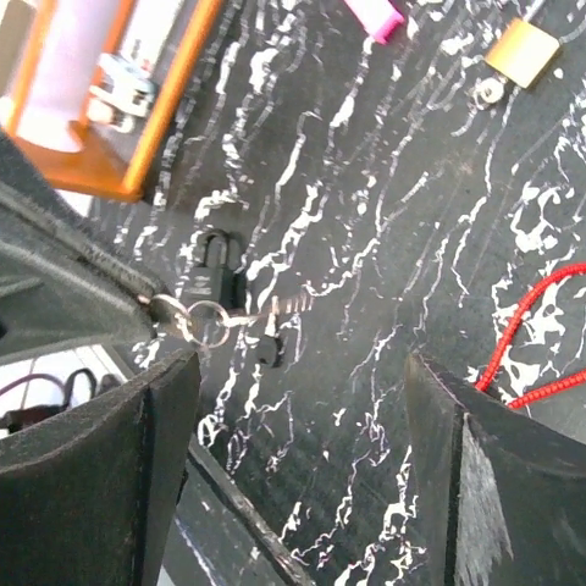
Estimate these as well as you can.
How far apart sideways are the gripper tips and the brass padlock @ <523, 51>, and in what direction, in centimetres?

right: 13.3

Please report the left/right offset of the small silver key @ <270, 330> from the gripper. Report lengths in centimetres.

left: 4.0

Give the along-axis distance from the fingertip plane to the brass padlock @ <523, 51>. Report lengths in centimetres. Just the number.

24.2

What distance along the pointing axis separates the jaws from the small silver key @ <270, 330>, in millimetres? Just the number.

199

